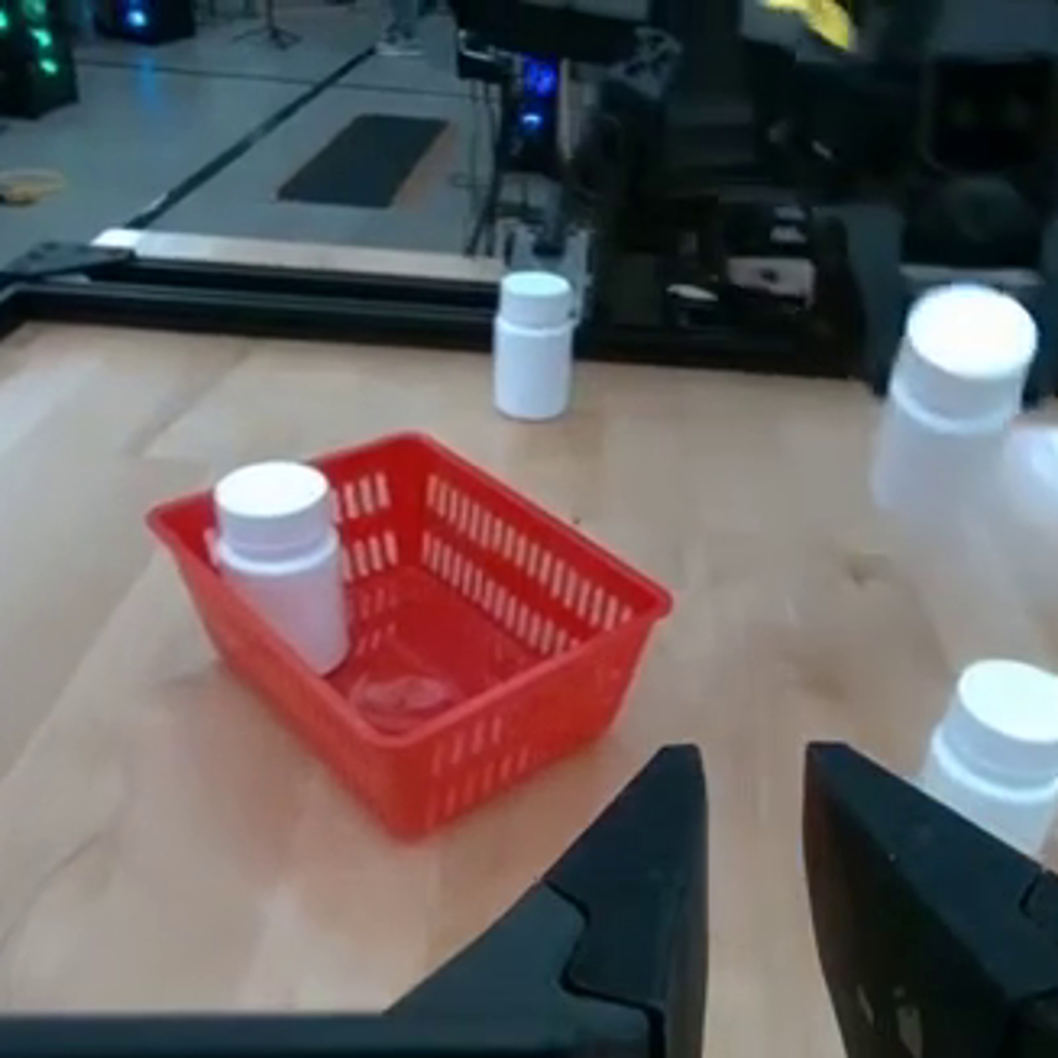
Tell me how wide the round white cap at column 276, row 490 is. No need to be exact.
approximately 4 centimetres
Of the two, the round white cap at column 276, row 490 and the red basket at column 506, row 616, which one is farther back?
the red basket
